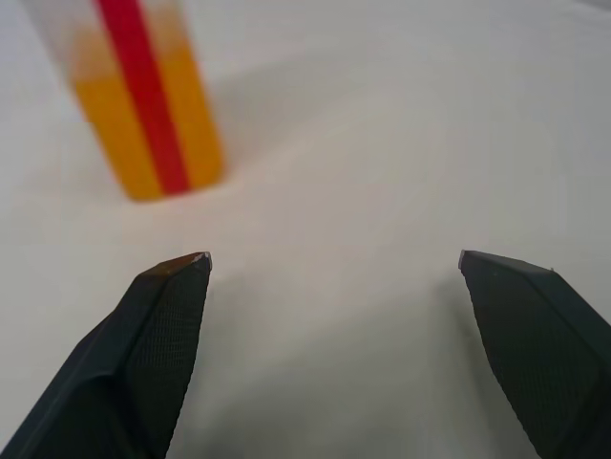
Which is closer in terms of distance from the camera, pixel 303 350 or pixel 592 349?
pixel 592 349

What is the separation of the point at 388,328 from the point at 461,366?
0.070 feet

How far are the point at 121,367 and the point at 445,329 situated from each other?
83 millimetres

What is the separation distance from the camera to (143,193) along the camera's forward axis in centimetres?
15.3

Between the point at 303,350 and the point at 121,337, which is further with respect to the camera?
the point at 303,350

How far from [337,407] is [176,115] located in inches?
4.28

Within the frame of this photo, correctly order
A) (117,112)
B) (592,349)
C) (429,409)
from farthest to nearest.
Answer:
(117,112) > (429,409) > (592,349)

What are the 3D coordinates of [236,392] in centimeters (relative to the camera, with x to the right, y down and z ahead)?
(-1.8, 4.1, 9.6)

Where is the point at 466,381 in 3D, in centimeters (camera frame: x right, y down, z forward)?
(4.0, 3.8, 9.6)

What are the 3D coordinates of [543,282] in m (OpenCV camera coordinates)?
(0.045, 0.010, 0.073)

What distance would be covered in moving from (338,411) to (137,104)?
11.4cm

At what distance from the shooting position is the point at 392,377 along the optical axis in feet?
0.328

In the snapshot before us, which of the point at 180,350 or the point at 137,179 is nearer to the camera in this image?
the point at 180,350

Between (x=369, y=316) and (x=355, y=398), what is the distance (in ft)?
0.079

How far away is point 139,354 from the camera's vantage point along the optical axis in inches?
2.43

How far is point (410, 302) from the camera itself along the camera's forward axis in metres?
0.113

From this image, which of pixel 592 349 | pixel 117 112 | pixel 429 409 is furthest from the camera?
pixel 117 112

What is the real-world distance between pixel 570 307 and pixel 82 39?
0.140 metres

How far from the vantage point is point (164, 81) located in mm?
125

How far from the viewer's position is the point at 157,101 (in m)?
0.129

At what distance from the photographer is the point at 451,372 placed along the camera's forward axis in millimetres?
98

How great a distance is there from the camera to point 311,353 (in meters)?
0.106

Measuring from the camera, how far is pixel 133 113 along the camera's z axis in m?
0.129
